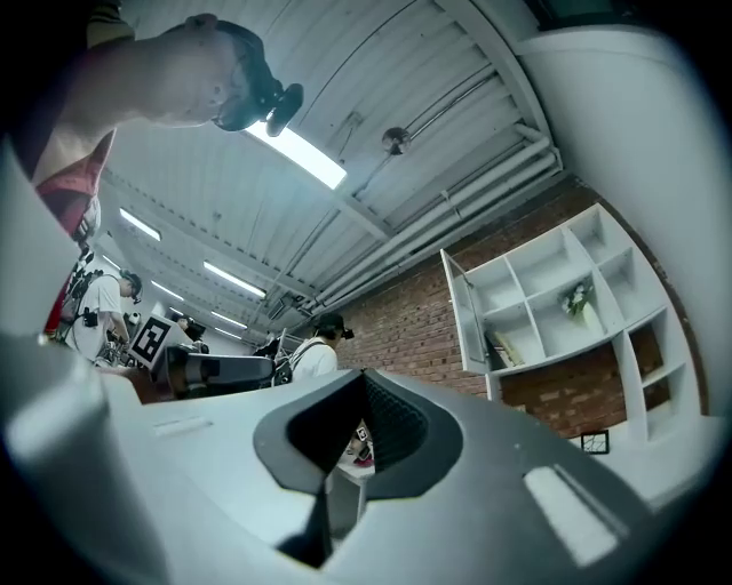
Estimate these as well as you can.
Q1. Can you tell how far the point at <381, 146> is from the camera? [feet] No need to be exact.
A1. 4 feet.

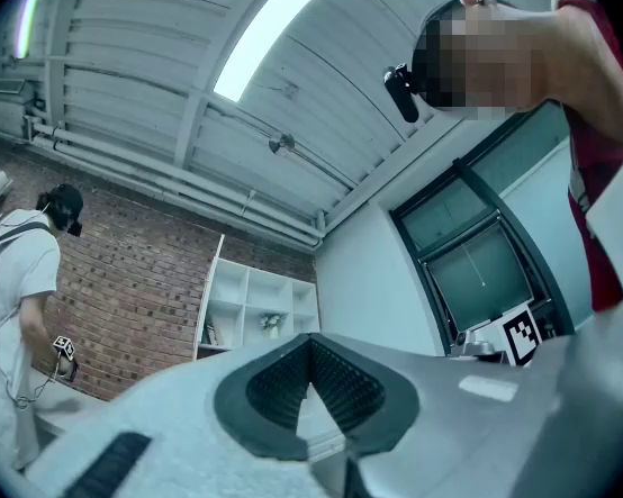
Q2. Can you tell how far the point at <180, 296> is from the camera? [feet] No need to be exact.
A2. 4 feet.

